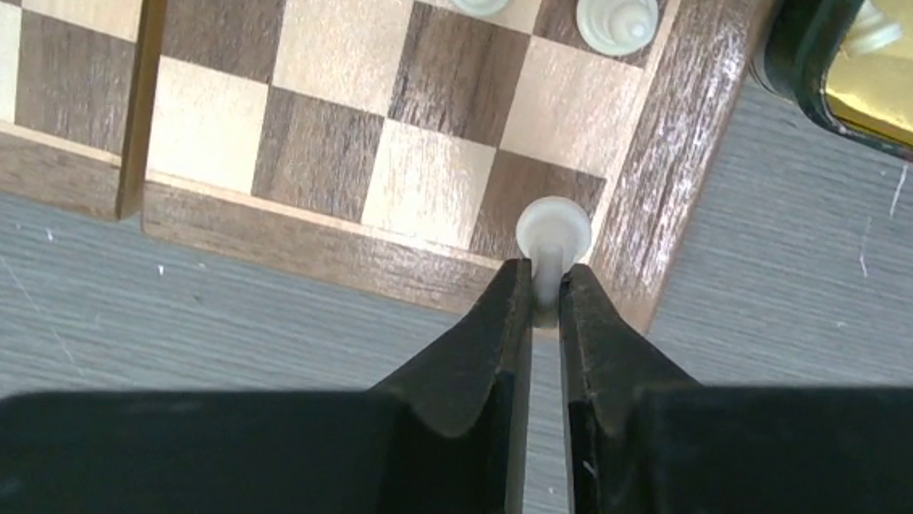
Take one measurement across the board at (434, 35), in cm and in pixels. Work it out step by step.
Physical size: about 14.4 cm
Edges: (167, 10), (744, 65)
Size in pixels = sqrt((744 - 167)^2 + (65 - 10)^2) = 580 px
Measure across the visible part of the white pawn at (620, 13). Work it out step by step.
Physical size: about 1.9 cm
Edges: (577, 13), (658, 13)
Size in pixels = 658 - 577 = 81 px
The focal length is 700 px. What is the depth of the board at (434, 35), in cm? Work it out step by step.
Depth = focal length * physical size / size in pixels = 700 * 14.4 / 580 = 17.4 cm
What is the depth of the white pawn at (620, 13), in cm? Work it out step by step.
Depth = focal length * physical size / size in pixels = 700 * 1.9 / 81 = 16.4 cm
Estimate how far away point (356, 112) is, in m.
0.18
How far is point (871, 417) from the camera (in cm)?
3.3
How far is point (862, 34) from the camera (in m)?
0.18
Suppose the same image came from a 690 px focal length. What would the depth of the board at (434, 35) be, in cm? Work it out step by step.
Depth = focal length * physical size / size in pixels = 690 * 14.4 / 580 = 17.1 cm
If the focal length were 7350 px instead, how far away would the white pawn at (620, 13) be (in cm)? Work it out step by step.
Depth = focal length * physical size / size in pixels = 7350 * 1.9 / 81 = 172.4 cm
